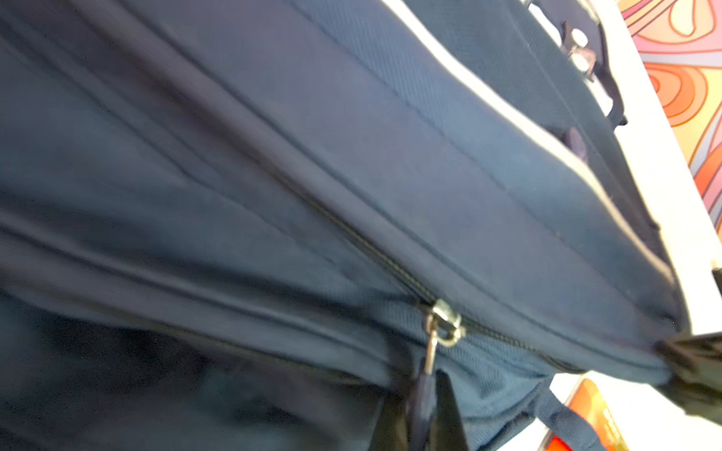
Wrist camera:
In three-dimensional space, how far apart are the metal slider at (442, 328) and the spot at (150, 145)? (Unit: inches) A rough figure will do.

3 inches.

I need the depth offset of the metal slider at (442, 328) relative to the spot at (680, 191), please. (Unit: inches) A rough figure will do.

-14 inches.

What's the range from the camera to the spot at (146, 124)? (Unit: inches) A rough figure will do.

3 inches.

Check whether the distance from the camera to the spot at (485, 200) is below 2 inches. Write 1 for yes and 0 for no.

0

